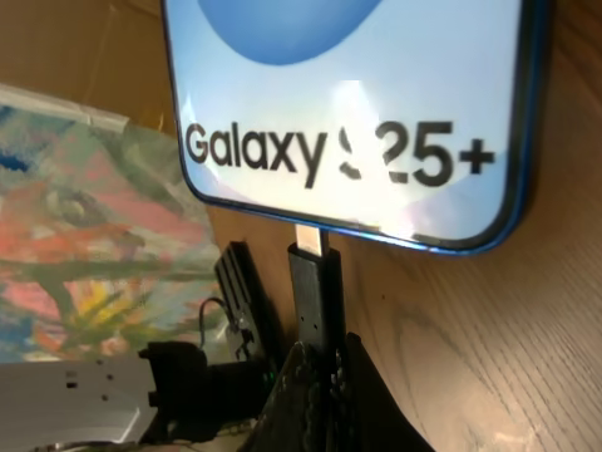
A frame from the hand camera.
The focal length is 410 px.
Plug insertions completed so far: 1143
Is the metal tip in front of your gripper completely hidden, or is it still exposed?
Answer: It is still exposed, with part of the metal showing.
Compared with pixel (435, 281), is the charger @ (317, 301) closer to the camera?
Answer: yes
Which has the lower depth value, pixel (142, 126) or pixel (191, 79)?
Answer: pixel (191, 79)
Pixel (124, 69) is further than pixel (376, 107) by how much? I need it in centimeters.
Answer: 67 cm
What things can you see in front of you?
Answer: A Galaxy S25+ phone, a black connector with a metal tip, gripper parts, a wooden surface and a colourful painted panel.
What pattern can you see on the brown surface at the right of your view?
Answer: It has a wood grain pattern with darker lines running across it.
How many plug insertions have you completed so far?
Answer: 1143 plug insertions
From pixel (191, 79), how far is the charger @ (317, 301)? I need it in centimeters.
Answer: 6 cm
